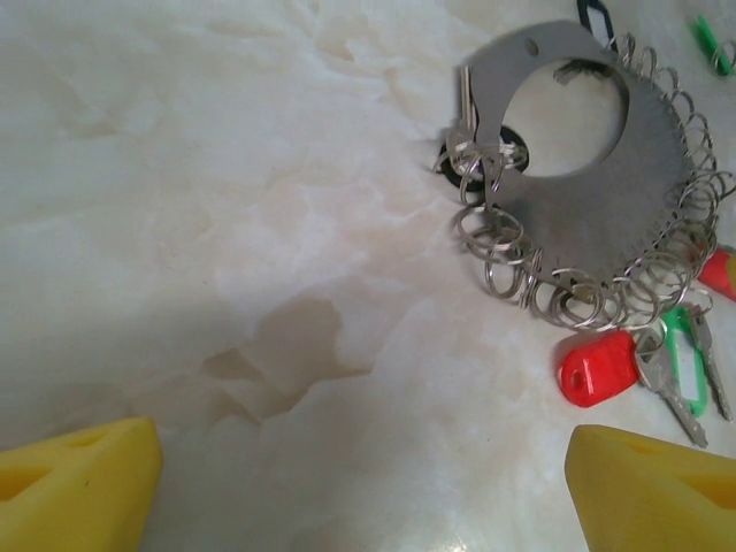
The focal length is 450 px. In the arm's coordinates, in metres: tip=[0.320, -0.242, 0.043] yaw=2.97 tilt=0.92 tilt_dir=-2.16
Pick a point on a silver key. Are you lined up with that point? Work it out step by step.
Silver key: at (698, 324)
Going straight down, the gripper lands at: (312, 445)
Offset right in the image ≈ 0.185 m
Offset up in the image ≈ 0.052 m
Image right, in the arm's axes = (cos(yaw), sin(yaw)) = (cos(2.97), sin(2.97)) = (-0.985, 0.171)
Image up, in the arm's axes = (-sin(yaw), cos(yaw)) = (-0.171, -0.985)
Move = offset right × image right + offset up × image up = 0.185 × (-0.985, 0.171) + 0.052 × (-0.171, -0.985) = (-0.191, -0.020) m
Target = tip + move = (0.320, -0.242) + (-0.191, -0.020) = (0.129, -0.262) m
Distance to move = √((-0.191)² + (-0.020)²) = 0.192 m
Lined up (within 0.02 m)? 0.192 ≥ 0.02, so no
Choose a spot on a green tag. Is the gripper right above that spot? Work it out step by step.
Green tag: at (685, 357)
Going straight down, the gripper lands at: (312, 445)
Offset right in the image ≈ 0.174 m
Offset up in the image ≈ 0.037 m
Image right, in the arm's axes = (cos(yaw), sin(yaw)) = (cos(2.97), sin(2.97)) = (-0.985, 0.171)
Image up, in the arm's axes = (-sin(yaw), cos(yaw)) = (-0.171, -0.985)
Move = offset right × image right + offset up × image up = 0.174 × (-0.985, 0.171) + 0.037 × (-0.171, -0.985) = (-0.178, -0.007) m
Target = tip + move = (0.320, -0.242) + (-0.178, -0.007) = (0.142, -0.249) m
Distance to move = √((-0.178)² + (-0.007)²) = 0.178 m
Lined up (within 0.02 m)? 0.178 ≥ 0.02, so no
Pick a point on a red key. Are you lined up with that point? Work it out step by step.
Red key: at (599, 370)
Going straight down, the gripper lands at: (312, 445)
Offset right in the image ≈ 0.107 m
Offset up in the image ≈ 0.026 m
Image right, in the arm's axes = (cos(yaw), sin(yaw)) = (cos(2.97), sin(2.97)) = (-0.985, 0.171)
Image up, in the arm's axes = (-sin(yaw), cos(yaw)) = (-0.171, -0.985)
Move = offset right × image right + offset up × image up = 0.107 × (-0.985, 0.171) + 0.026 × (-0.171, -0.985) = (-0.110, -0.007) m
Target = tip + move = (0.320, -0.242) + (-0.110, -0.007) = (0.210, -0.249) m
Distance to move = √((-0.110)² + (-0.007)²) = 0.110 m
Lined up (within 0.02 m)? 0.110 ≥ 0.02, so no
